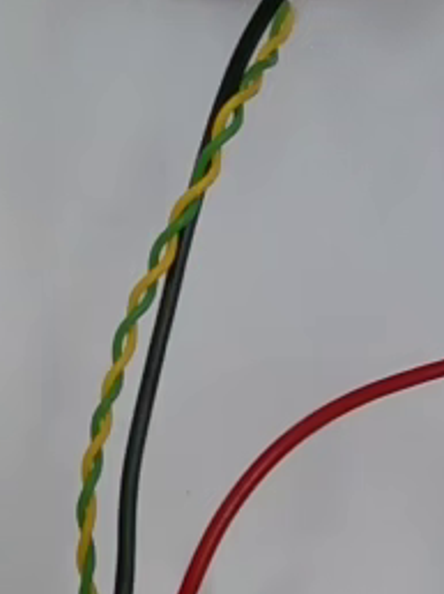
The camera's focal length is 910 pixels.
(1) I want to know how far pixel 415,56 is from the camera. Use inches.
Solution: About 6.8 inches.
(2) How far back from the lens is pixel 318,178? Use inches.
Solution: Maybe 6.9 inches.
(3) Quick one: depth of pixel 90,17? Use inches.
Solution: 6.7 inches, roughly.
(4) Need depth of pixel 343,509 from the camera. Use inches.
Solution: I'd say 7.3 inches.
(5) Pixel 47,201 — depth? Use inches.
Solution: I'd say 6.9 inches.
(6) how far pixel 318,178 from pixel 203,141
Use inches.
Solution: The distance is about 0.9 inches.
